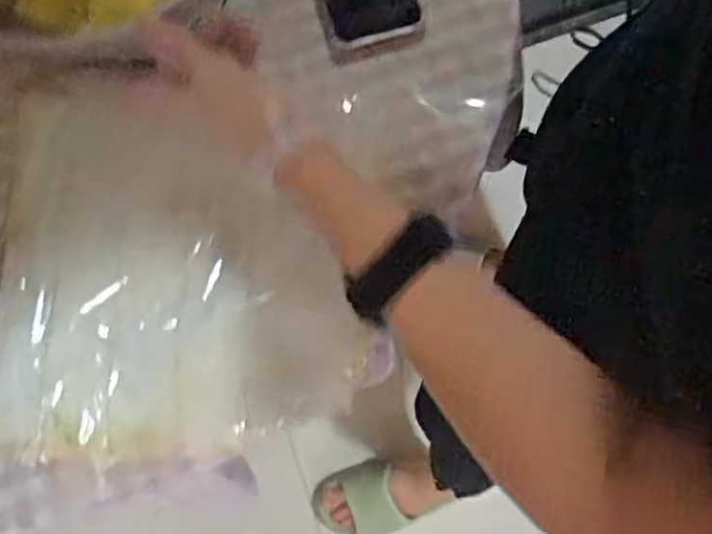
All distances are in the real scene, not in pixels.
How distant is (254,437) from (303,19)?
1.055 ft

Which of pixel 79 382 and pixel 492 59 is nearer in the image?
pixel 79 382

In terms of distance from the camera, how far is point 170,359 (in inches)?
21.06

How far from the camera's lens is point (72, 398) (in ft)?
1.692

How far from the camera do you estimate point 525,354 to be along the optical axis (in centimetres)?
37.0

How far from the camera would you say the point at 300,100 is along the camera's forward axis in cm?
55.1

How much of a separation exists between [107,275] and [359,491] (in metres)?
0.750

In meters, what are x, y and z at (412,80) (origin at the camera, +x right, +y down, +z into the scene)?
(0.045, -0.151, 0.570)

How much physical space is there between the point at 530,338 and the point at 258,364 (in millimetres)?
236

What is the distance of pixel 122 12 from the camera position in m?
0.463

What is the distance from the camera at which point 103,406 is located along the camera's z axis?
520mm

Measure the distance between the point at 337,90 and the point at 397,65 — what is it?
5.4 cm

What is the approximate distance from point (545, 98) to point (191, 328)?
670 millimetres

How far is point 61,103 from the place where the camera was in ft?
1.756

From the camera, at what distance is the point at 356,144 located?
553 mm

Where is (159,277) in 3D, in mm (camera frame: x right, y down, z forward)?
(-147, 6, 538)

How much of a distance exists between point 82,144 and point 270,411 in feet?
0.788

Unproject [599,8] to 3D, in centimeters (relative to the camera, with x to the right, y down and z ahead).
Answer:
(41.8, -44.7, 121.0)

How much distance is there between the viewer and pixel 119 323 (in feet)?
1.737

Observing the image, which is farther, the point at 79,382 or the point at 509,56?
the point at 509,56
